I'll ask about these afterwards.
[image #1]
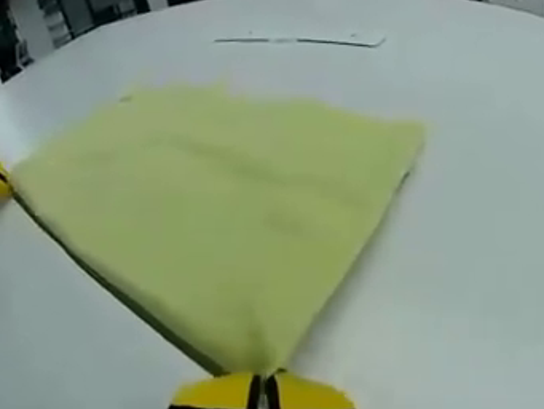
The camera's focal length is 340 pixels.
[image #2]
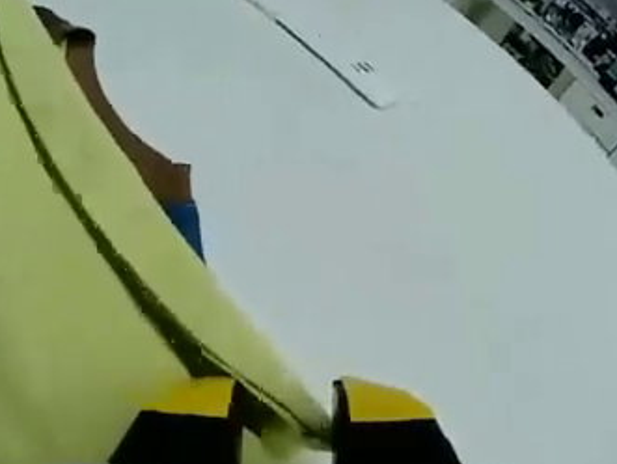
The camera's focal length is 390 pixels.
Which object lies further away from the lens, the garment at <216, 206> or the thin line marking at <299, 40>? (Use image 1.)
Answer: thin line marking
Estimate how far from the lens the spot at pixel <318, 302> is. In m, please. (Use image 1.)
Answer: 0.142
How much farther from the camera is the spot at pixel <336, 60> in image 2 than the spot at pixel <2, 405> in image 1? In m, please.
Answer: 0.162
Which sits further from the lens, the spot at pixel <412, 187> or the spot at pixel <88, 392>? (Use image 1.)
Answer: spot at pixel <412, 187>
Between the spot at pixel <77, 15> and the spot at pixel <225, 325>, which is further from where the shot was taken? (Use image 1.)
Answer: spot at pixel <77, 15>
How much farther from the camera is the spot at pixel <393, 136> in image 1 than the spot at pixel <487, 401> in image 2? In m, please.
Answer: 0.057
